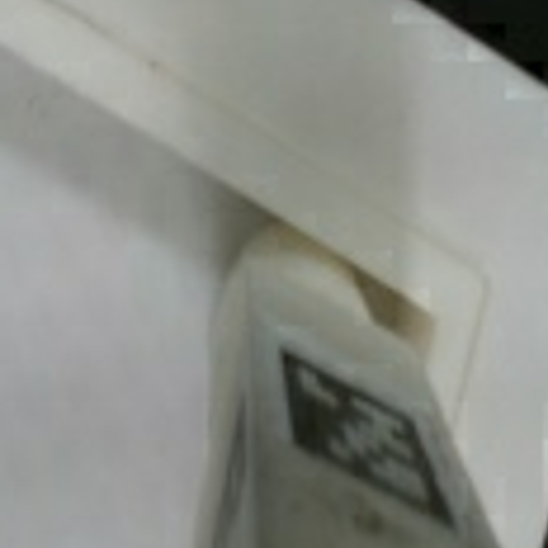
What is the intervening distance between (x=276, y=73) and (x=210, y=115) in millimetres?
12

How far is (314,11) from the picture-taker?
0.121 metres

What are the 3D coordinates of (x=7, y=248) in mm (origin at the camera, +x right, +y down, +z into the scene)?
(-53, -3, 150)

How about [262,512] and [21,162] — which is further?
[21,162]

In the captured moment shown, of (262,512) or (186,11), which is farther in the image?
(186,11)

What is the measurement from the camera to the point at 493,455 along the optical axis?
0.133m

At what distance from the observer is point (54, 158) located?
14.8cm

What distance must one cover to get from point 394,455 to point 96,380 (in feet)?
0.289

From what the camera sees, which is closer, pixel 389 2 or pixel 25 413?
pixel 389 2

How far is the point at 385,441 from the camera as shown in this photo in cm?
8.3

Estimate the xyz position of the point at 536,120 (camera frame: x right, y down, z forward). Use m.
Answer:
(0.044, -0.015, 0.125)

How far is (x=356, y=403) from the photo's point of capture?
0.086 m

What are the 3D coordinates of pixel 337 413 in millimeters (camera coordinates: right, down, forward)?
(7, 9, 82)

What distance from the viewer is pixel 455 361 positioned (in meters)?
0.130

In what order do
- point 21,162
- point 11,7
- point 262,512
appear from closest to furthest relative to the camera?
point 262,512
point 11,7
point 21,162

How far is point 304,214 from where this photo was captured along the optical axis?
126 mm

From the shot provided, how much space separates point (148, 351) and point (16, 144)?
35 millimetres

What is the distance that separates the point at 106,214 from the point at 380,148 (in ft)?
0.189

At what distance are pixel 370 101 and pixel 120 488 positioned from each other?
73 mm

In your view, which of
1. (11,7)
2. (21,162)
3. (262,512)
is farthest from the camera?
(21,162)

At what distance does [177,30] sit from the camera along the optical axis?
0.120 meters

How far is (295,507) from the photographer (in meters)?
0.067

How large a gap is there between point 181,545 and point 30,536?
0.032m
